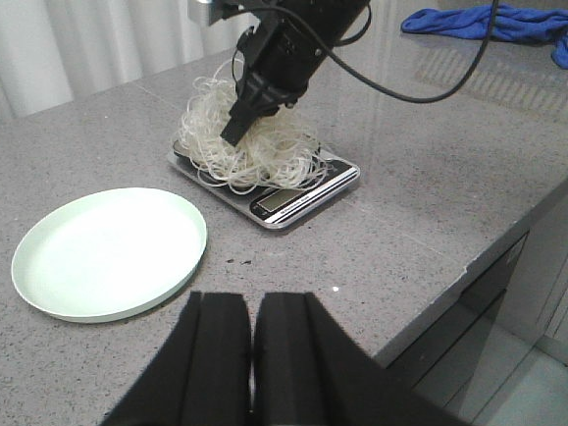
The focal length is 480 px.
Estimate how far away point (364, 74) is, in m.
0.816
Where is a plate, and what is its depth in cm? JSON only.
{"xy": [106, 251], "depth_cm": 48.1}
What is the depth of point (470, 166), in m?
0.579
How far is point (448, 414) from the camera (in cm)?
6.9
